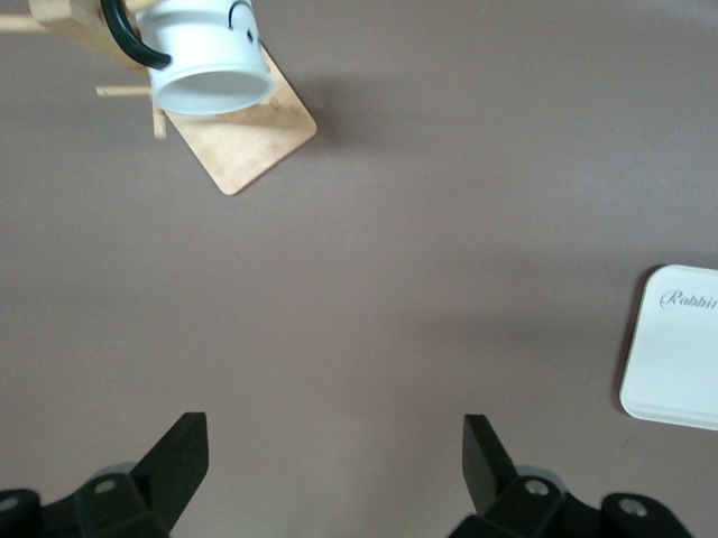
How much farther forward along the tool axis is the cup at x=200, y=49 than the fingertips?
16.0 centimeters
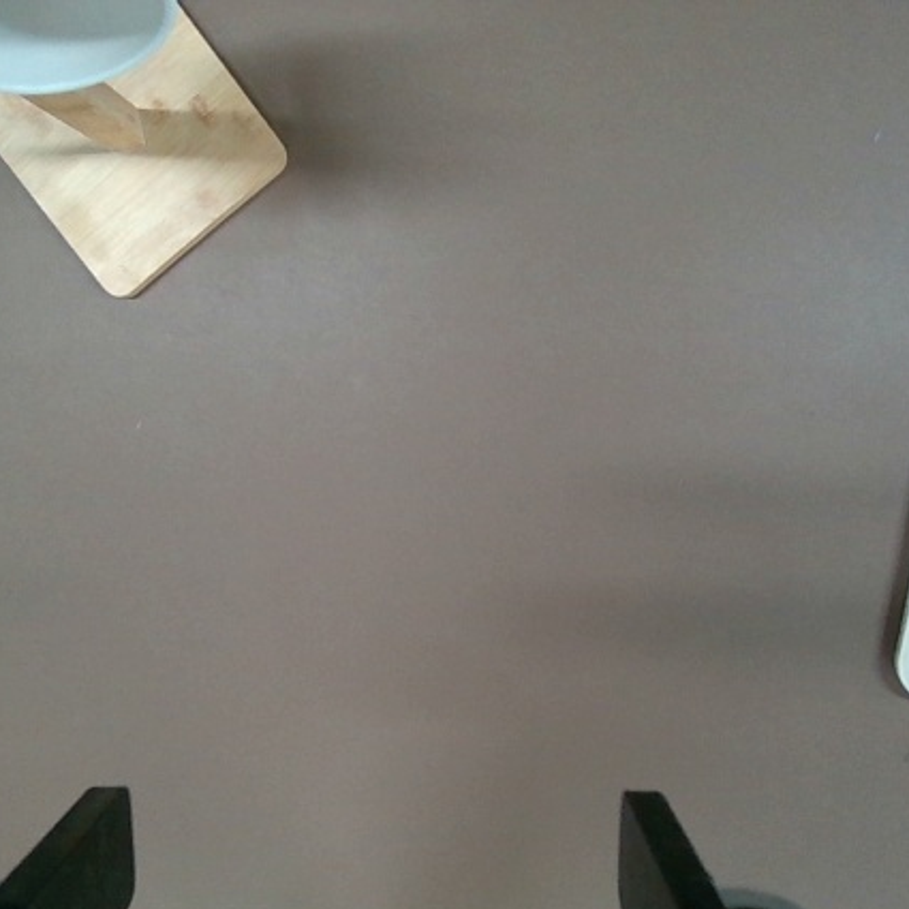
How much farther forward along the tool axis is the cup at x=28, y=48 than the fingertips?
18.7 centimeters
